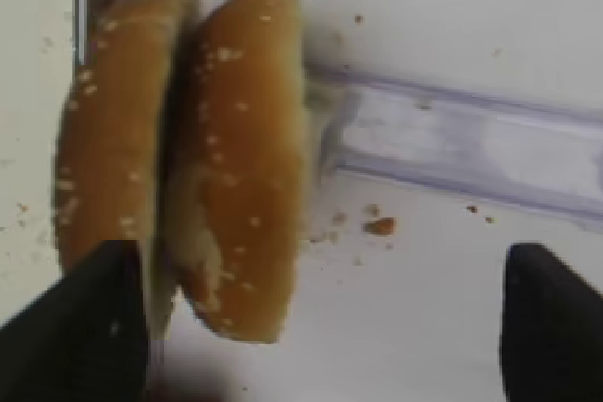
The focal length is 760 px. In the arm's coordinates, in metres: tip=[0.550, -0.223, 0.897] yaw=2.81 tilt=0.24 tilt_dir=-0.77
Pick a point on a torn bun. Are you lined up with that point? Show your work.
Torn bun: at (236, 192)
Spot straight below the gripper: (409, 91)
Offset right in the image ≈ -0.028 m
Offset up in the image ≈ -0.001 m
Image right, in the arm's axes = (cos(yaw), sin(yaw)) = (cos(2.81), sin(2.81)) = (-0.946, 0.326)
Image up, in the arm's axes = (-sin(yaw), cos(yaw)) = (-0.326, -0.946)
Move = offset right × image right + offset up × image up = -0.028 × (-0.946, 0.326) + (-0.001) × (-0.326, -0.946) = (0.027, -0.008) m
Goal = tip + move = (0.550, -0.223) + (0.027, -0.008) = (0.577, -0.231) m
Distance to move = √(0.027² + (-0.008)²) = 0.028 m
Lined up (within 0.02 m)? 0.028 ≥ 0.02, so no
